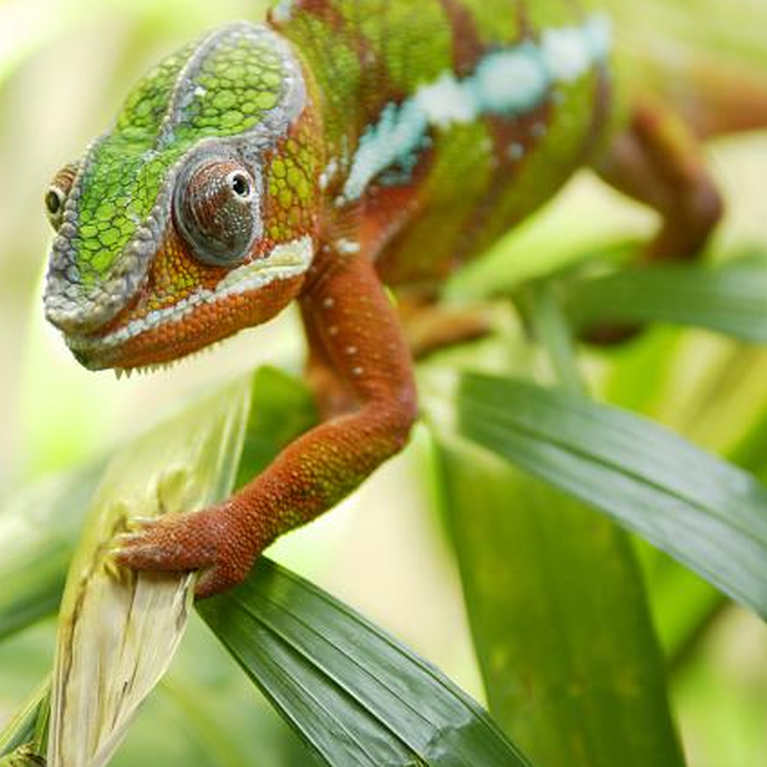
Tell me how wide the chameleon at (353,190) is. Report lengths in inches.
2.2 in.
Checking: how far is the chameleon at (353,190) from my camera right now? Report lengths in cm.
25.4 cm.
